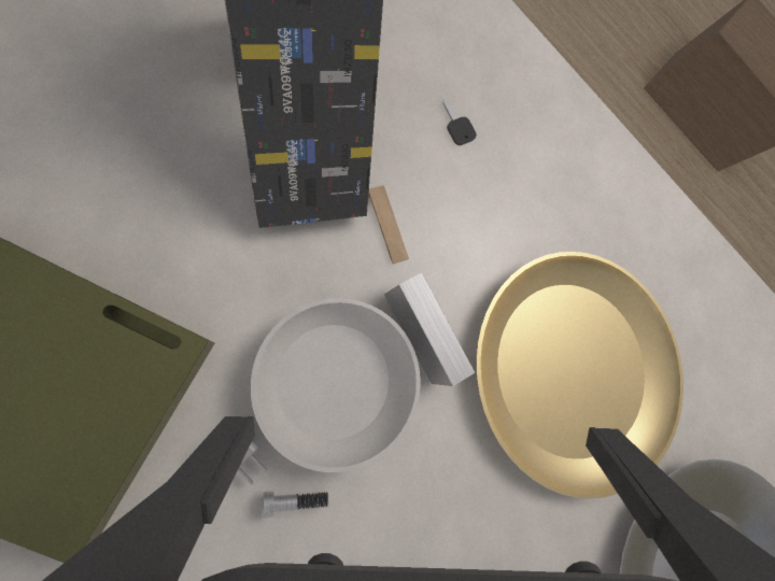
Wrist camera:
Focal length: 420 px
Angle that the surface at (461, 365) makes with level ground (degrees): 0°
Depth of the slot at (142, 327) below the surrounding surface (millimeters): 20 mm
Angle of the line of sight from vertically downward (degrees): 18°
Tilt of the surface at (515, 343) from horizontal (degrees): 0°
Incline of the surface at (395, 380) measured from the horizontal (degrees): 48°
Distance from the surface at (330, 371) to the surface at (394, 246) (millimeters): 128 mm
